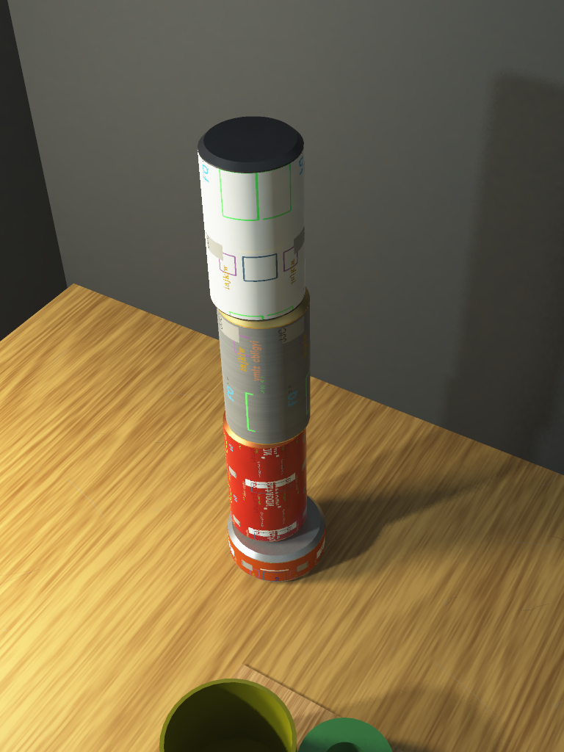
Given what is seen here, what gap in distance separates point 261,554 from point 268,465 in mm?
99

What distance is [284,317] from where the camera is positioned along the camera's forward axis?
673 millimetres

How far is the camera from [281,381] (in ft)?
2.317

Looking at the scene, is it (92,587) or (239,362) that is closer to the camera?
(239,362)

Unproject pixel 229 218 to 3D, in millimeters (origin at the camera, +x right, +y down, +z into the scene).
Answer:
(-33, -98, 612)

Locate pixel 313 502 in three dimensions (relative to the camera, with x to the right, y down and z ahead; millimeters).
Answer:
(28, 111, 868)

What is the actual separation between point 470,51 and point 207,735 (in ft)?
1.770

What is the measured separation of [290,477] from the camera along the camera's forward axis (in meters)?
0.788

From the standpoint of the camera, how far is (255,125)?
0.621m

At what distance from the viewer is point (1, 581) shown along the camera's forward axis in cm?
85.5

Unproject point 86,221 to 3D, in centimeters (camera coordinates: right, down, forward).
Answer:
(-21.7, -17.1, 109.2)

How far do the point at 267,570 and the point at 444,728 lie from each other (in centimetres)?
19.1

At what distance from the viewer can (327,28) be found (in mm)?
783

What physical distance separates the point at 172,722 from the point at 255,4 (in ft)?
1.833

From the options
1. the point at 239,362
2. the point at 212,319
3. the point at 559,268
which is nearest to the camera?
the point at 239,362

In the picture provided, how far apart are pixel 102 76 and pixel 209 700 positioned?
588 mm

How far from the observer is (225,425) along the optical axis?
0.773m

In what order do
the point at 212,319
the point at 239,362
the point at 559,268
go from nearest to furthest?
the point at 239,362 < the point at 559,268 < the point at 212,319

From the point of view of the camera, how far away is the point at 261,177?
590mm

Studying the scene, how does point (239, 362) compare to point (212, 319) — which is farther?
point (212, 319)

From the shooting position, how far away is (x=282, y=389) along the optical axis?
0.712 m

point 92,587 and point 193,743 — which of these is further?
point 92,587

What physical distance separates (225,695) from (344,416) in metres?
0.368
